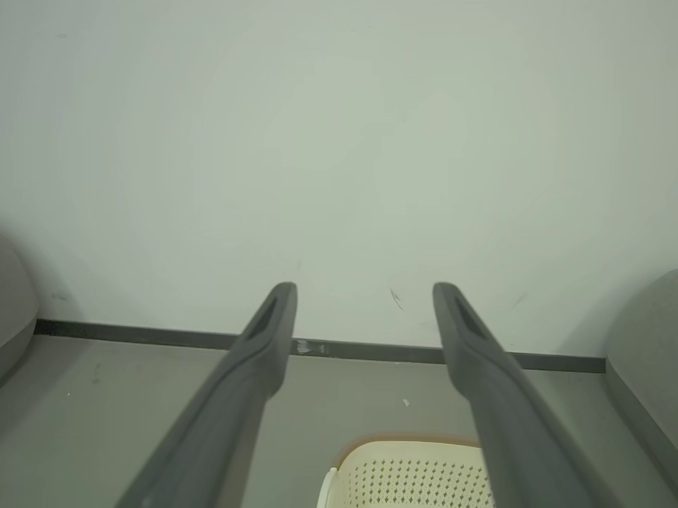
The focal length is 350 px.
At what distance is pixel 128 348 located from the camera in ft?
2.639

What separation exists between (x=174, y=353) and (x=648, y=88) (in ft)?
3.290

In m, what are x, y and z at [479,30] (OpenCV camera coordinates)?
(0.197, -0.315, 0.459)

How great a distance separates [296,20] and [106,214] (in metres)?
0.491

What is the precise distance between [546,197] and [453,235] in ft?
0.551

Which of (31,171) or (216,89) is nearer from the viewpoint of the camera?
(216,89)

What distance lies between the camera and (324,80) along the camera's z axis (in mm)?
519

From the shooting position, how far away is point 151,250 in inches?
27.79

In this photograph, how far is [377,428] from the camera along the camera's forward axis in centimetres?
62.7

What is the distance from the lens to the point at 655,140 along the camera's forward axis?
19.33 inches

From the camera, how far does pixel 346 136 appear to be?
555 mm

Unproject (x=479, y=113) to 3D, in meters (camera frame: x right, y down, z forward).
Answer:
(0.218, -0.218, 0.512)

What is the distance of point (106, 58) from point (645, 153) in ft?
2.842

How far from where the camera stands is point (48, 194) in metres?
0.671

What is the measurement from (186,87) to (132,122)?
0.115 metres

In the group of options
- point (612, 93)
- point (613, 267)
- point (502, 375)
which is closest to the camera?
point (502, 375)

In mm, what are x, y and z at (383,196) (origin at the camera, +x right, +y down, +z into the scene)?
(78, -99, 597)

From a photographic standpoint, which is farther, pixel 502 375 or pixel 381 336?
pixel 381 336

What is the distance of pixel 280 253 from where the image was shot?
0.675 metres

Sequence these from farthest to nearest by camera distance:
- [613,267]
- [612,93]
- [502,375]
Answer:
[613,267] > [612,93] > [502,375]

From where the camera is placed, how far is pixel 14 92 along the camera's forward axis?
1.914 ft

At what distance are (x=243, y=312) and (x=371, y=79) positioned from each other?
0.518 metres

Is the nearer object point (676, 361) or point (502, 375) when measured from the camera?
point (502, 375)
